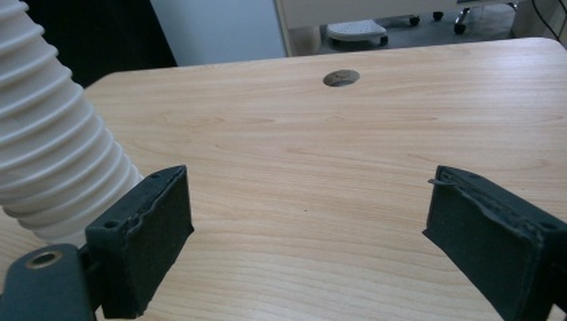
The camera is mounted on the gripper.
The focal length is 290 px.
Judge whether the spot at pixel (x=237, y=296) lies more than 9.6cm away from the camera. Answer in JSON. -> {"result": true}
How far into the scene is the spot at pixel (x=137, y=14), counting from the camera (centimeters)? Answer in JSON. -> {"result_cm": 131.4}
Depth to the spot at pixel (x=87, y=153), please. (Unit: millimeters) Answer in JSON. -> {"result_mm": 200}
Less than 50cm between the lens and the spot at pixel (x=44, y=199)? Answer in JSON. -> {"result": true}
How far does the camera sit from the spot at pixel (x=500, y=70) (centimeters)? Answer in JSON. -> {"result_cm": 32.8}
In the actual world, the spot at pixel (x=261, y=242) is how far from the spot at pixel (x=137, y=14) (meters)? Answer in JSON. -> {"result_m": 1.464}
